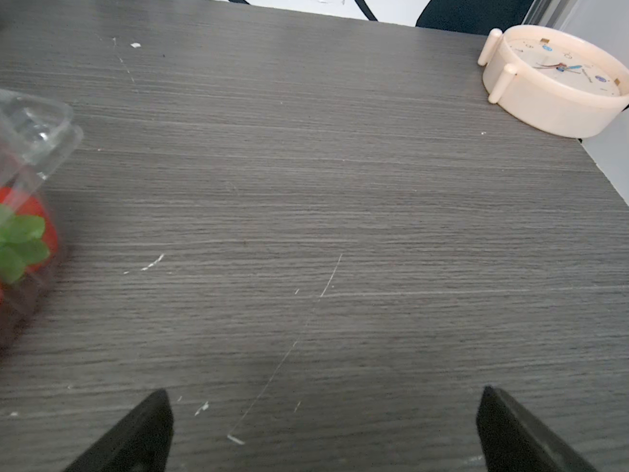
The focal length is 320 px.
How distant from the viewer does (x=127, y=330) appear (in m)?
0.147

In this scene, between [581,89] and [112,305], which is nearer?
[112,305]

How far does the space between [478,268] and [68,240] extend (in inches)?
8.69

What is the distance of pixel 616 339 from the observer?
169 millimetres

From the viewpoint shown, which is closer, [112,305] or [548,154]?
[112,305]

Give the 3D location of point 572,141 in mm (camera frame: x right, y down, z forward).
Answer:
(232, -80, 273)

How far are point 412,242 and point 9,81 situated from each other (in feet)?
0.962

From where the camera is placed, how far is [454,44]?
359mm

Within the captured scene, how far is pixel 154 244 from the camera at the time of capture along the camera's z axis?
0.563 ft

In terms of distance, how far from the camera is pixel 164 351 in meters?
0.144

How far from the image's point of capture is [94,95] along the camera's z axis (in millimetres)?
234

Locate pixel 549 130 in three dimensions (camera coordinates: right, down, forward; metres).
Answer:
(0.212, -0.089, 0.273)

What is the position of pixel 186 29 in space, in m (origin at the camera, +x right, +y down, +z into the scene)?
(-0.122, -0.185, 0.307)

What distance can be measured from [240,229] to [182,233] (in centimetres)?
2.9

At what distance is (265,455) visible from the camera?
5.00 inches

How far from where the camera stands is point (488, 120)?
10.89 inches

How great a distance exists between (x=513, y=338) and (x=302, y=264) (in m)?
0.115

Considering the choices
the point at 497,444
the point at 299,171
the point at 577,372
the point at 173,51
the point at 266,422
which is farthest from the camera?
the point at 173,51

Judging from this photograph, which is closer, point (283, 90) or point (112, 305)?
point (112, 305)

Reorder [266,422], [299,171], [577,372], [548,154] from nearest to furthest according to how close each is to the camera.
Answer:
[266,422], [577,372], [299,171], [548,154]

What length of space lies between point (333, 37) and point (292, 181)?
210mm

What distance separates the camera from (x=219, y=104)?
0.805ft

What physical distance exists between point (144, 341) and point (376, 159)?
0.173m
